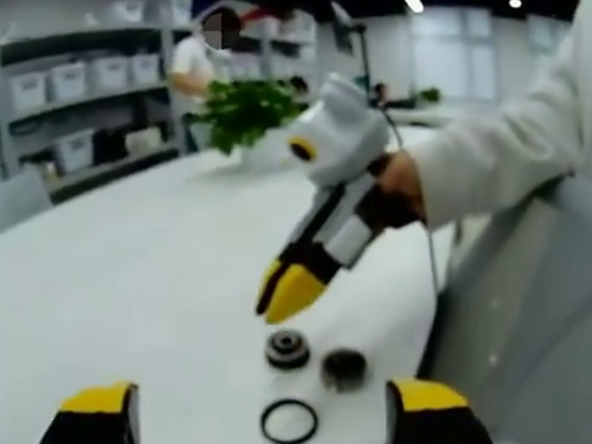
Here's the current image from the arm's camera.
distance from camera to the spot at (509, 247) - 0.285 meters
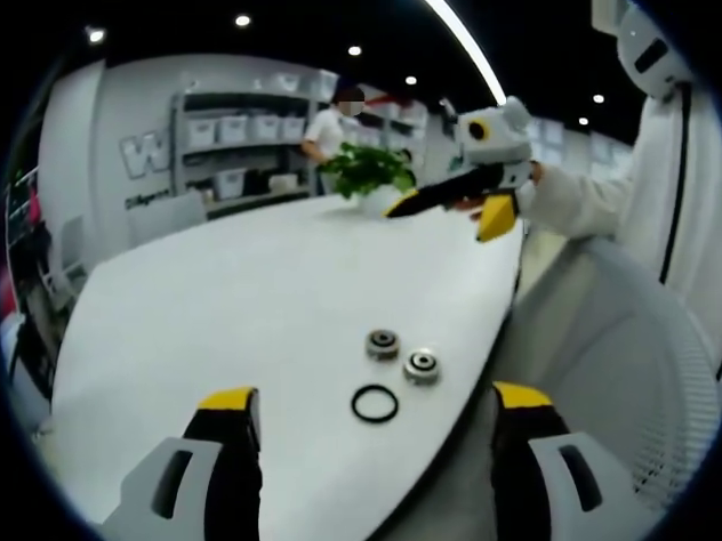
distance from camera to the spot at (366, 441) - 0.175 meters
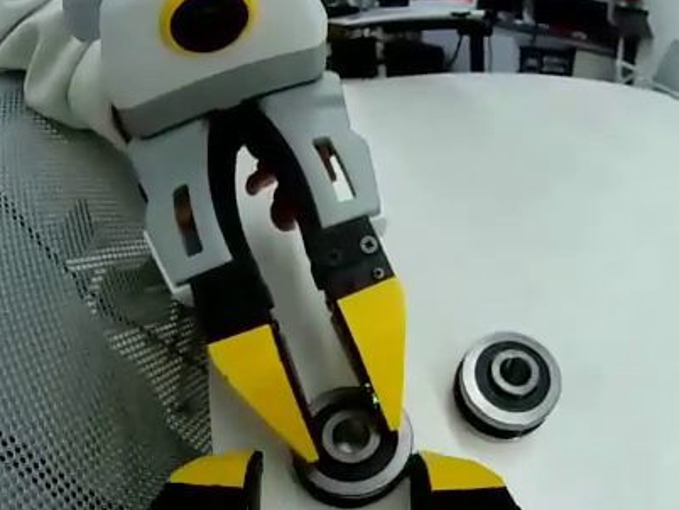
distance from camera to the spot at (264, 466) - 0.118 meters
